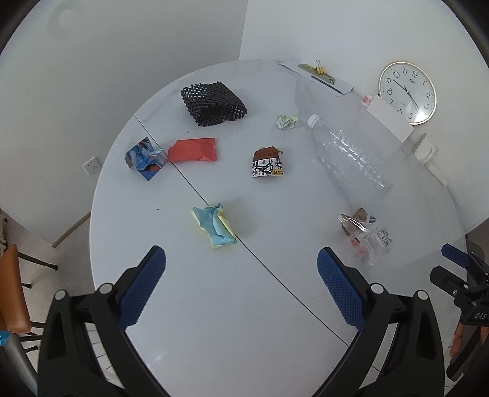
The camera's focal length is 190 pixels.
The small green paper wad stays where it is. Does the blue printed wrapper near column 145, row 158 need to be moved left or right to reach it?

right

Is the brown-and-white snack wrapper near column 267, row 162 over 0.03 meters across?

Yes.

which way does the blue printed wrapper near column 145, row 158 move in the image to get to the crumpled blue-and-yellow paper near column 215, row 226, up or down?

down

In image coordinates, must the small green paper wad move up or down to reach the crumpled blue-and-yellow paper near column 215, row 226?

down

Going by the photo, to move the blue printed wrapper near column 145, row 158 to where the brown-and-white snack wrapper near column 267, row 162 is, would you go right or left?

right

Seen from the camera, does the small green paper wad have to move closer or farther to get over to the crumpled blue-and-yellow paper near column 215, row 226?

closer

